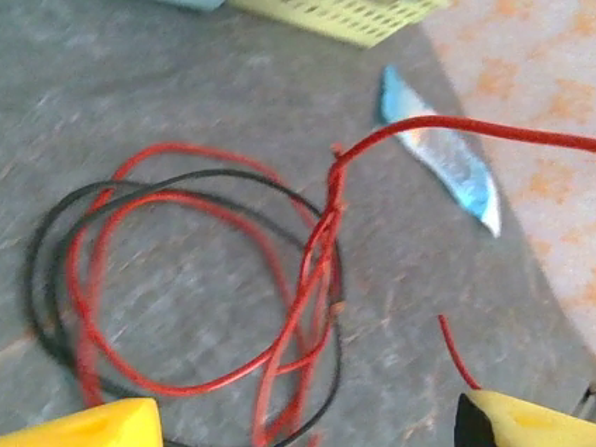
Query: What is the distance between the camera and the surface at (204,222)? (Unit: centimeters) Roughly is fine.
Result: About 27 cm
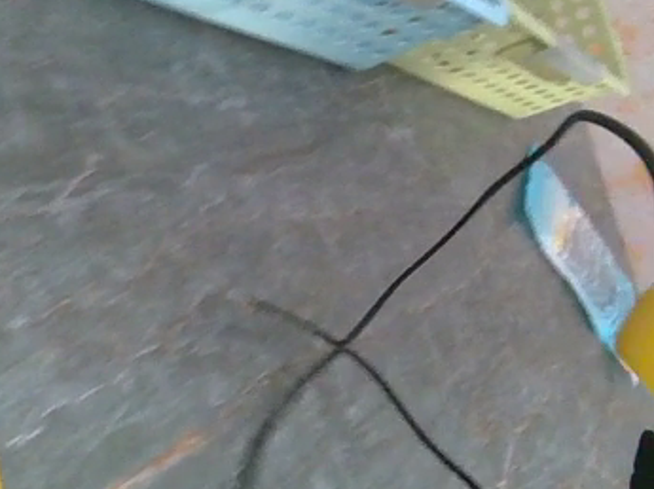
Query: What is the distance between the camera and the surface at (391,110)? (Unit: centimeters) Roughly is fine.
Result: About 41 cm
